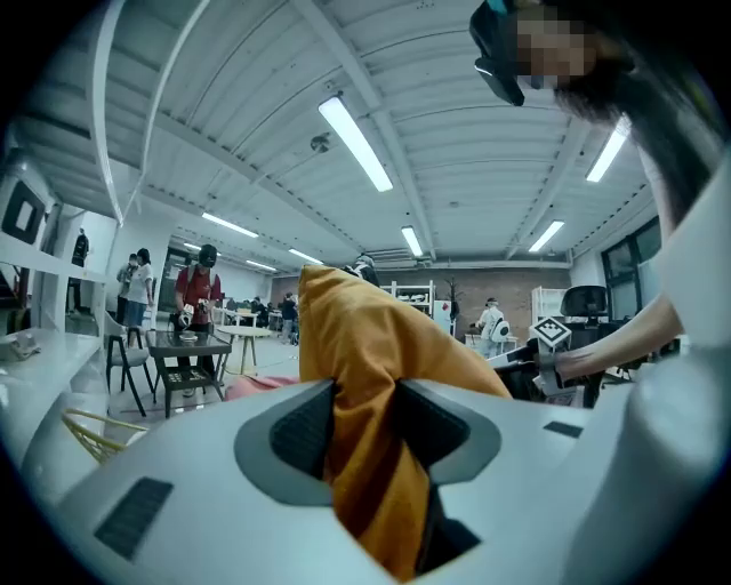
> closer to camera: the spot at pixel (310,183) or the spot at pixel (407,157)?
the spot at pixel (407,157)
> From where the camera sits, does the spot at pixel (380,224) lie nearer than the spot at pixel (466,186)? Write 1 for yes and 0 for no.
0
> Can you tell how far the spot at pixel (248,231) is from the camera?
10.1 feet
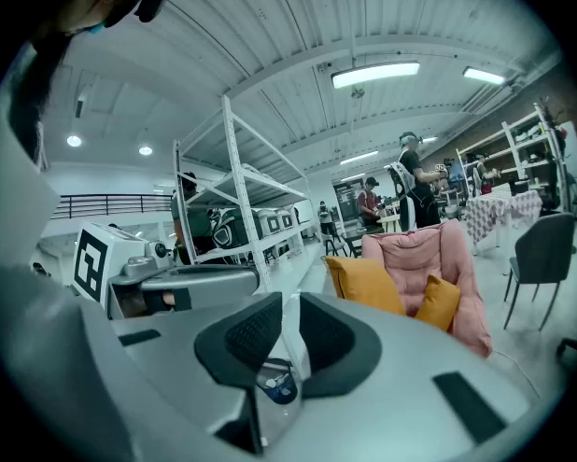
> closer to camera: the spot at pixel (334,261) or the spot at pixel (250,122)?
the spot at pixel (334,261)
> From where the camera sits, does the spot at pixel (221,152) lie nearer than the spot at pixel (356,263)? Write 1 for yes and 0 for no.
0
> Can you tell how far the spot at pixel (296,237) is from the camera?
8.9 feet
